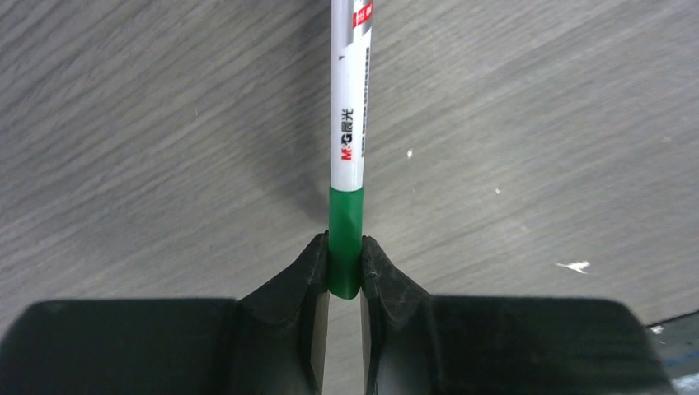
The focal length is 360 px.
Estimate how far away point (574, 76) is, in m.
0.123
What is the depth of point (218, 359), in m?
0.033
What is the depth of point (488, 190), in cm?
15.4
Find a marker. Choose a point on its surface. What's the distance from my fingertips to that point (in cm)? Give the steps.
Where the fingertips would meet: at (343, 242), depth ≈ 14.9 cm
Marker: at (350, 28), depth ≈ 8.8 cm
Ahead = object depth − fingertip depth = 8.8 − 14.9 = -6.1 cm
Right of the fingertips ≈ 0.3 cm
Down from the fingertips ≈ -6.1 cm
Straight-line distance = √(ahead² + right² + down²) = √((-6.1)² + 0.3² + (-6.1)²) = 8.6 cm
